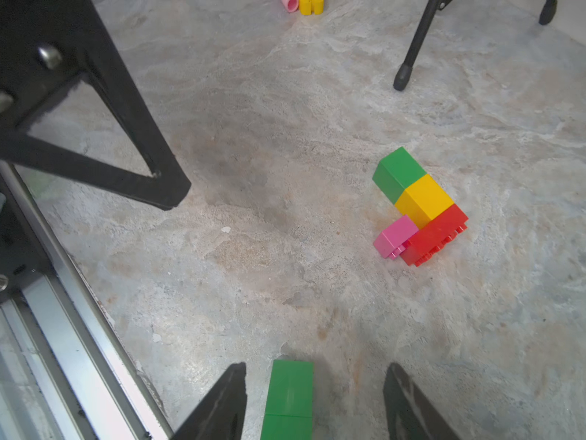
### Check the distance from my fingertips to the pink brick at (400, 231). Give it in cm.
Looks like 16.8 cm.

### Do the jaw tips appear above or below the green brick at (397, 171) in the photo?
The jaw tips appear below the green brick at (397, 171) in the photo.

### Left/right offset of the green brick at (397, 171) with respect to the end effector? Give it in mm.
About 85 mm right, I think.

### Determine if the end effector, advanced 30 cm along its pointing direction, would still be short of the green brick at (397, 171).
no

